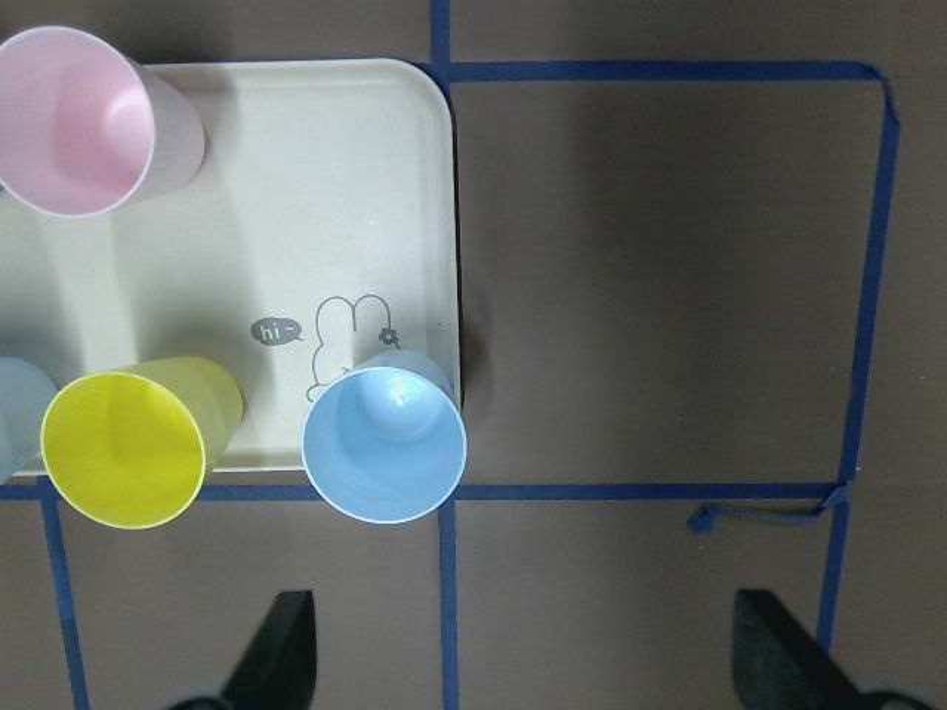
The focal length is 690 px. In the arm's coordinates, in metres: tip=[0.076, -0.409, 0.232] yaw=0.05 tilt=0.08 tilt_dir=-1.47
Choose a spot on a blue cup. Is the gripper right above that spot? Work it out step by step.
Blue cup: pixel (385, 444)
Spot straight below the gripper: (499, 378)
Offset right in the image ≈ -0.066 m
Offset up in the image ≈ -0.034 m
Image right, in the arm's axes = (cos(yaw), sin(yaw)) = (cos(0.05), sin(0.05)) = (0.999, 0.050)
Image up, in the arm's axes = (-sin(yaw), cos(yaw)) = (-0.050, 0.999)
Move = offset right × image right + offset up × image up = -0.066 × (0.999, 0.050) + (-0.034) × (-0.050, 0.999) = (-0.064, -0.037) m
New position = tip + move = (0.076, -0.409) + (-0.064, -0.037) = (0.012, -0.446) m
Length of the move = √((-0.064)² + (-0.037)²) = 0.074 m
Lined up (within 0.02 m)? 0.074 ≥ 0.02, so no
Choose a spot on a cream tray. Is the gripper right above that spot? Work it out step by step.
Cream tray: pixel (355, 193)
Spot straight below the gripper: (499, 378)
Offset right in the image ≈ -0.075 m
Offset up in the image ≈ 0.107 m
Image right, in the arm's axes = (cos(yaw), sin(yaw)) = (cos(0.05), sin(0.05)) = (0.999, 0.050)
Image up, in the arm's axes = (-sin(yaw), cos(yaw)) = (-0.050, 0.999)
Move = offset right × image right + offset up × image up = -0.075 × (0.999, 0.050) + 0.107 × (-0.050, 0.999) = (-0.080, 0.103) m
New position = tip + move = (0.076, -0.409) + (-0.080, 0.103) = (-0.004, -0.306) m
Length of the move = √((-0.080)² + 0.103²) = 0.130 m
Lined up (within 0.02 m)? 0.130 ≥ 0.02, so no
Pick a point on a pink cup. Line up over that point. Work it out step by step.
Pink cup: pixel (74, 119)
Spot straight below the gripper: (499, 378)
Offset right in the image ≈ -0.205 m
Offset up in the image ≈ 0.144 m
Image right, in the arm's axes = (cos(yaw), sin(yaw)) = (cos(0.05), sin(0.05)) = (0.999, 0.050)
Image up, in the arm's axes = (-sin(yaw), cos(yaw)) = (-0.050, 0.999)
Move = offset right × image right + offset up × image up = -0.205 × (0.999, 0.050) + 0.144 × (-0.050, 0.999) = (-0.212, 0.134) m
New position = tip + move = (0.076, -0.409) + (-0.212, 0.134) = (-0.136, -0.275) m
Length of the move = √((-0.212)² + 0.134²) = 0.251 m
Lined up before the move (within 0.02 m)? 0.251 ≥ 0.02, so no
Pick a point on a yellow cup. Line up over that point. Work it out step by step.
Yellow cup: pixel (126, 444)
Spot straight below the gripper: (499, 378)
Offset right in the image ≈ -0.197 m
Offset up in the image ≈ -0.020 m
Image right, in the arm's axes = (cos(yaw), sin(yaw)) = (cos(0.05), sin(0.05)) = (0.999, 0.050)
Image up, in the arm's axes = (-sin(yaw), cos(yaw)) = (-0.050, 0.999)
Move = offset right × image right + offset up × image up = -0.197 × (0.999, 0.050) + (-0.020) × (-0.050, 0.999) = (-0.196, -0.030) m
New position = tip + move = (0.076, -0.409) + (-0.196, -0.030) = (-0.120, -0.439) m
Length of the move = √((-0.196)² + (-0.030)²) = 0.198 m
Lined up before the move (within 0.02 m)? 0.198 ≥ 0.02, so no
